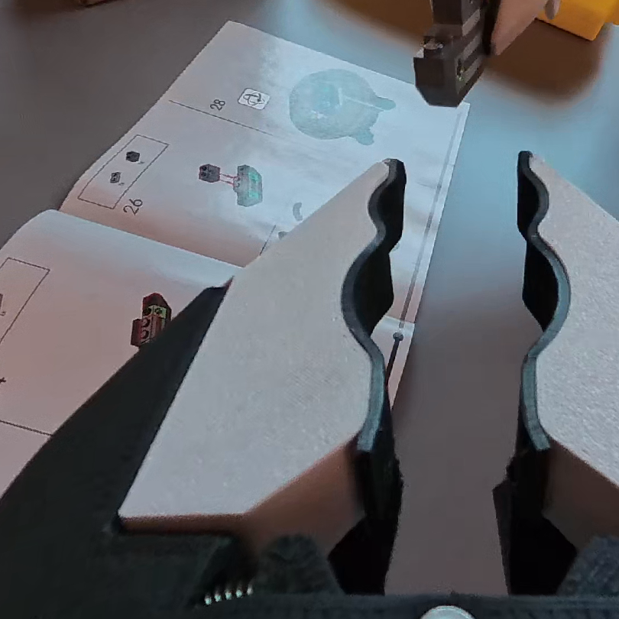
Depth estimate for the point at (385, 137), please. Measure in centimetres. Roughly 37.9 centimetres
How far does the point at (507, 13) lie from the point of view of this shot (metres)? Roughly 0.157 metres
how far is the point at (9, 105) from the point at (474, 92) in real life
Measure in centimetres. Roughly 28.0 centimetres
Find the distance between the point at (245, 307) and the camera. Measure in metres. Roughly 0.097 metres
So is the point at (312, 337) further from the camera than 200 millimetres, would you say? No
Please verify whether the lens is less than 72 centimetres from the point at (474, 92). Yes
